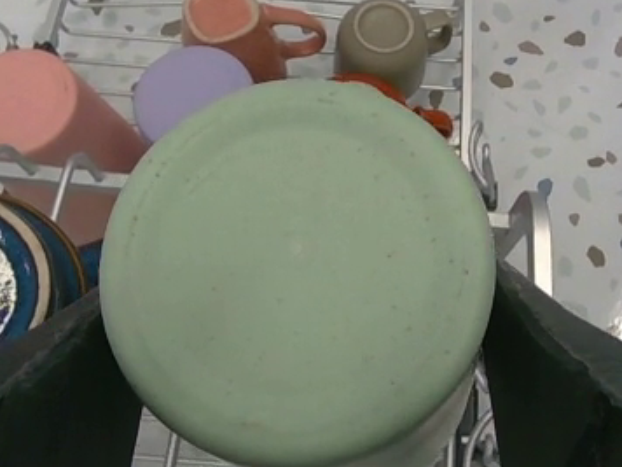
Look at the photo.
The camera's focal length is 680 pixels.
Prompt: If this image were projected onto a thin screen and watched from in front of the screen, would the lavender tumbler near (187, 79) appear to the left or right of the mint-green cup near (297, 257)?
[A] right
[B] left
Response: B

Prompt: Considering only the mint-green cup near (297, 257) and the pink tumbler near (25, 100), is the pink tumbler near (25, 100) in the foreground or the background?
[A] the foreground
[B] the background
Response: B

Prompt: Judging sizes from this photo as if everything were the same distance away, would you underestimate or overestimate the size of the lavender tumbler near (187, 79) relative to the mint-green cup near (297, 257)?
[A] overestimate
[B] underestimate
Response: B

Prompt: If a robot asked for the leftmost of the beige cup near (387, 39) and the lavender tumbler near (187, 79) picked the beige cup near (387, 39), did it make a mistake?
[A] no
[B] yes
Response: B

Prompt: If this photo is mirrored horizontally, which side of the mint-green cup near (297, 257) will the pink tumbler near (25, 100) be on, right or left?
[A] right
[B] left
Response: A

Prompt: Suppose the image is a map with north at the bottom. Is the mint-green cup near (297, 257) north of the beige cup near (387, 39)?
[A] no
[B] yes
Response: B

